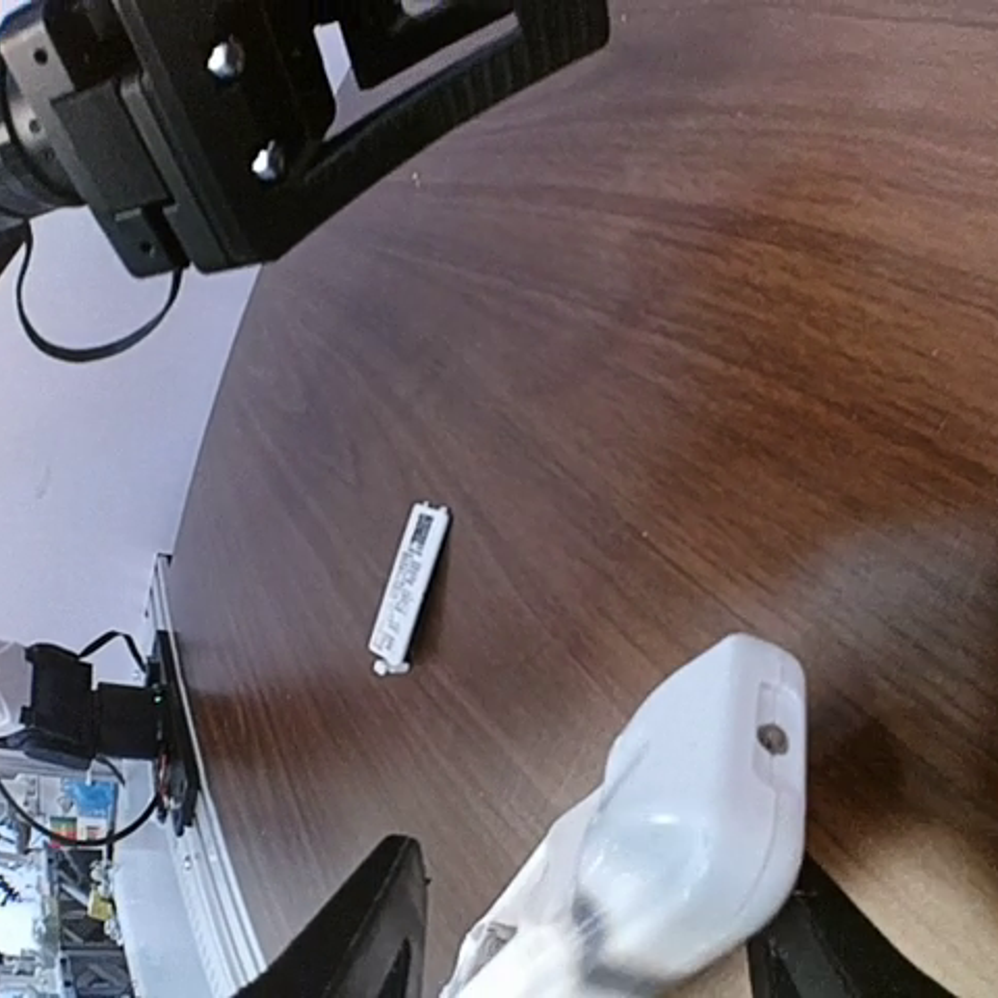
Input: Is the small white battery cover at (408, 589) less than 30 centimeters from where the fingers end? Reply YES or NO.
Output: YES.
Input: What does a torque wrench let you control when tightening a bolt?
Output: How much turning force is applied
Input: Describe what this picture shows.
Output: A wrist camera looks over a brown wood-grain table with a slim white labelled piece on it, a glossy white plastic object by the gripper's fingers, and another black robot gripper at the top left.
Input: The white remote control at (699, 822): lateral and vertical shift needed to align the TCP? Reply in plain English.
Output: Roughly 1.2 centimeters to the right and 2.6 centimeters up.
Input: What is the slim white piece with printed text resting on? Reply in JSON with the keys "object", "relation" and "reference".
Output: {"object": "slim white piece with printed text", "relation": "on", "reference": "table"}
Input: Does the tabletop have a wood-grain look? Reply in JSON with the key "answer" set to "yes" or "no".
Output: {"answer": "yes"}
